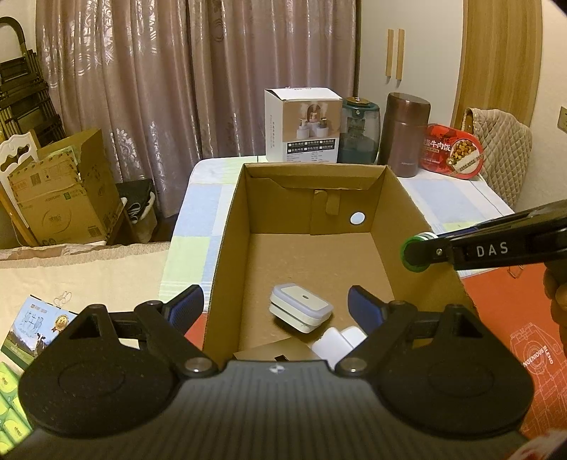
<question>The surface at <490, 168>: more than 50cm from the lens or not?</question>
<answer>yes</answer>
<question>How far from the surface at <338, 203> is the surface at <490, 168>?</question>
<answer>70.1cm</answer>
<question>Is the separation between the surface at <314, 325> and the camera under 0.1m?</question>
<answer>no</answer>
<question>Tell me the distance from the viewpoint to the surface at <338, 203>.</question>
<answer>39.5cm</answer>
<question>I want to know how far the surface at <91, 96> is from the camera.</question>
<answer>112.5cm</answer>
